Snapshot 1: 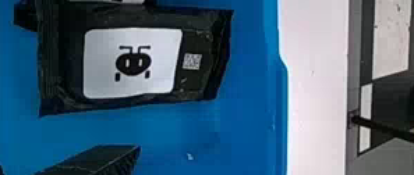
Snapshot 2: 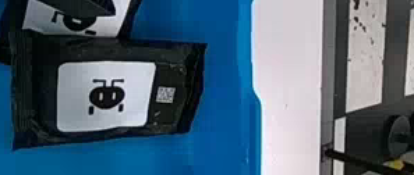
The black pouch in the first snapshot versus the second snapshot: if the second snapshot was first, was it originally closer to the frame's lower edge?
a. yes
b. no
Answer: a
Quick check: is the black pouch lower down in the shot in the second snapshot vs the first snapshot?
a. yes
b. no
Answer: a
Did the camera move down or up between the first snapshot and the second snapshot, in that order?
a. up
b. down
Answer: a
